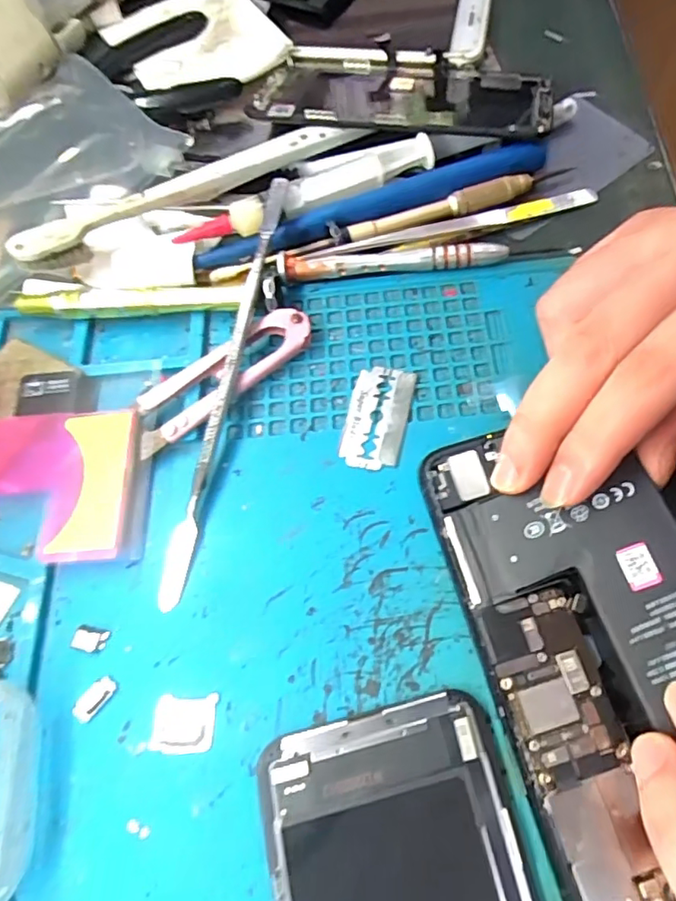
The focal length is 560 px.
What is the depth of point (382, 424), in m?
0.21
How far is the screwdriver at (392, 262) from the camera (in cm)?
23.2
